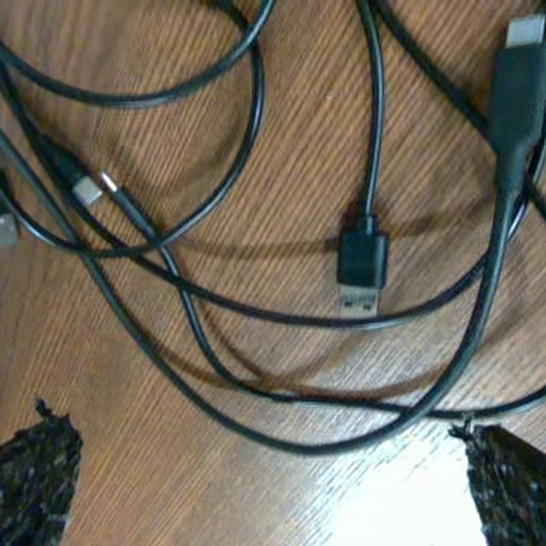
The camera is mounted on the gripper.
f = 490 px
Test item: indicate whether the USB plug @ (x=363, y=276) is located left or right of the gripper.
Right
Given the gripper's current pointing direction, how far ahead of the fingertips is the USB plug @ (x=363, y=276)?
6.0 cm
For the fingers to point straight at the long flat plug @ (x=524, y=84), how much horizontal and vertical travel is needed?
Right 5.7 cm and up 6.2 cm
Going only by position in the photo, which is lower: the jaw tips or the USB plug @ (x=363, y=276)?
The jaw tips
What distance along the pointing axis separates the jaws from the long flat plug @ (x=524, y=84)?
5.3 cm
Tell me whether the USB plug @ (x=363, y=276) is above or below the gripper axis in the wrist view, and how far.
Up 0.7 cm
